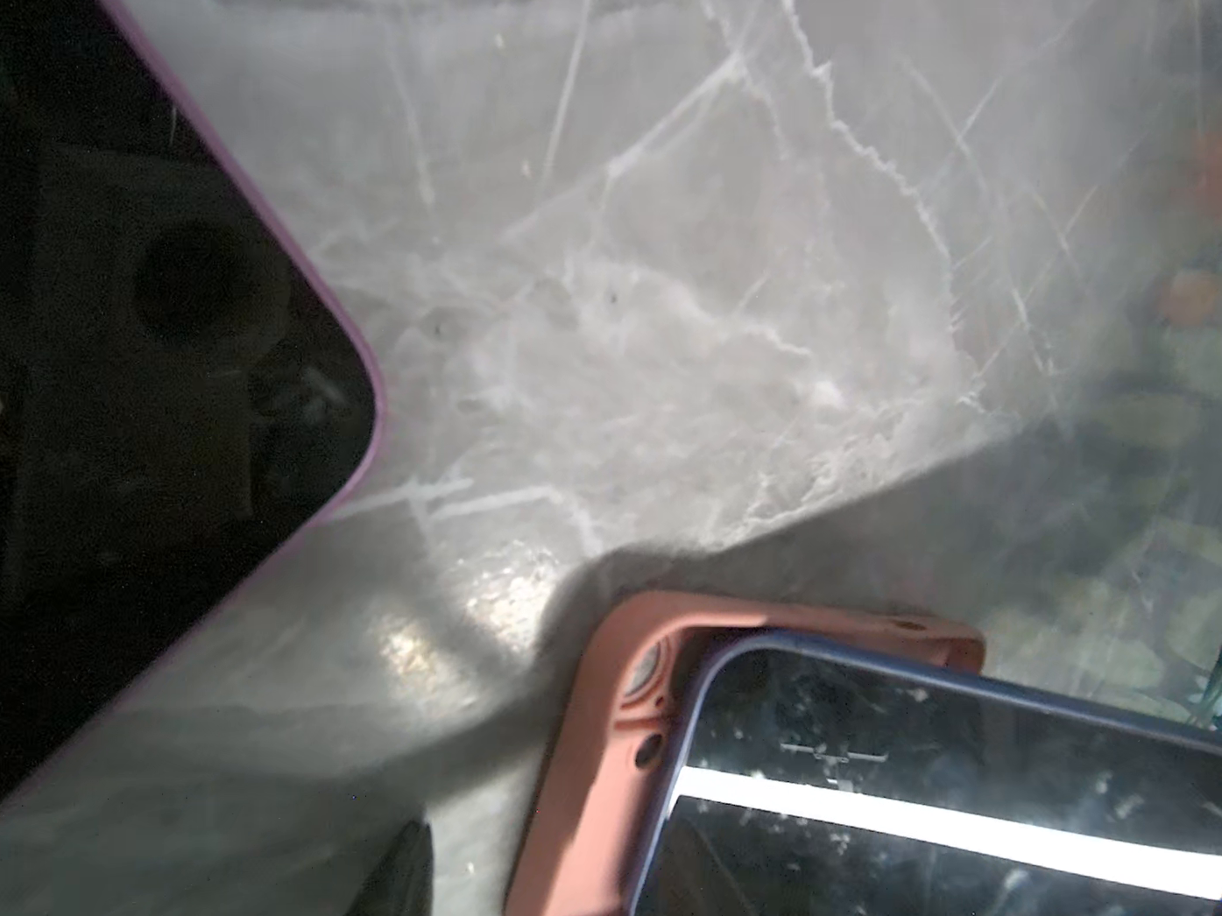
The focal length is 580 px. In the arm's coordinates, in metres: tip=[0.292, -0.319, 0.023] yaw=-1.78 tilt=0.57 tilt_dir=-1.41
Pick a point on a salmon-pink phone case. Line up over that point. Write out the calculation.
Salmon-pink phone case: pixel (563, 912)
Spot straight below the gripper: (511, 809)
Gap right in the image ≈ 0.009 m
Gap up in the image ≈ -0.023 m
Image right, in the arm's axes = (cos(yaw), sin(yaw)) = (cos(-1.78), sin(-1.78)) = (-0.208, -0.978)
Image up, in the arm's axes = (-sin(yaw), cos(yaw)) = (0.978, -0.208)
Move = gap right · image right + gap up · image up = 0.009 · (-0.208, -0.978) + (-0.023) · (0.978, -0.208) = (-0.024, -0.004) m
New position = tip + move = (0.292, -0.319) + (-0.024, -0.004) = (0.268, -0.323) m
Distance to move = √((-0.024)² + (-0.004)²) = 0.024 m
Lined up before the move (within 0.02 m)? 0.024 ≥ 0.02, so no
